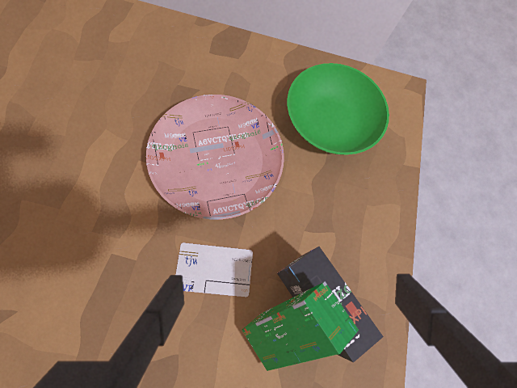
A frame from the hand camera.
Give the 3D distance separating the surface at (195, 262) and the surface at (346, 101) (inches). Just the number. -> 12
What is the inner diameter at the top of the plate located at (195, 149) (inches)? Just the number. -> 6
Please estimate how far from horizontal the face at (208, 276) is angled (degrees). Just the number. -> 0
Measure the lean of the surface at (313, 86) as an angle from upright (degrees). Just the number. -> 48
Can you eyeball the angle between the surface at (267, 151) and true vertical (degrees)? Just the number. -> 59
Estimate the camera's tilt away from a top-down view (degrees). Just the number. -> 19
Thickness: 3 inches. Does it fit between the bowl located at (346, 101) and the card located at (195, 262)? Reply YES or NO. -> YES
